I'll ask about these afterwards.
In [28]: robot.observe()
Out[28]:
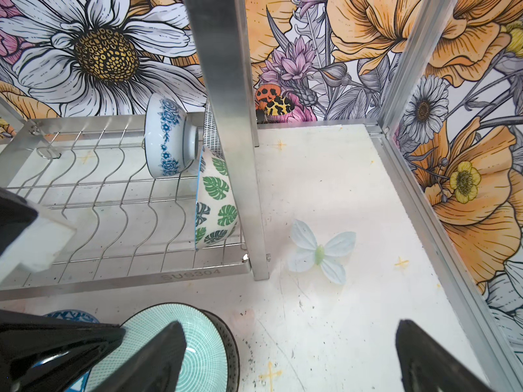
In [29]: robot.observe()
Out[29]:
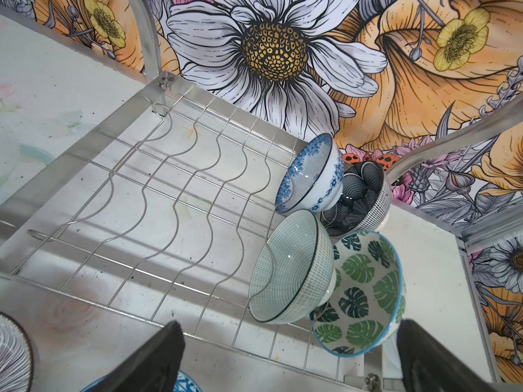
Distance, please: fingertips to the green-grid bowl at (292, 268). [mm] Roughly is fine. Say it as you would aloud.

one hundred sixty-two millimetres

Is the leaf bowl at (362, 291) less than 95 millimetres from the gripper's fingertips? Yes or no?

no

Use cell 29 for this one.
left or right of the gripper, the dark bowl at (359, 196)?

right

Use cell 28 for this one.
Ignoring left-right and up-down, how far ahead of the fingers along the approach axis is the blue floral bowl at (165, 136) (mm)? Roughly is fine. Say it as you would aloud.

two hundred forty-five millimetres

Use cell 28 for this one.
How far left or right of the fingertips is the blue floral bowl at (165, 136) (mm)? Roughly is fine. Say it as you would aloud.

one hundred sixty-five millimetres to the left

